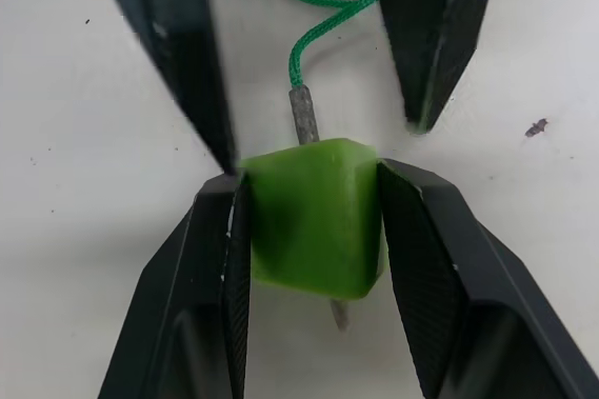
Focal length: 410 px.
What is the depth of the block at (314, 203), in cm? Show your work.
Real size: about 3.0 cm
Endpoints: (309, 144), (323, 295)
Apparent size = sqrt((323 - 309)^2 + (295 - 144)^2) = 152 px
Distance from the camera = focal length * real size / apparent size = 410 * 3.0 / 152 = 8.1 cm
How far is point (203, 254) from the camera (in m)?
0.065
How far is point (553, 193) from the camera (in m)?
0.100
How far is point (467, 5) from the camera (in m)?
0.065
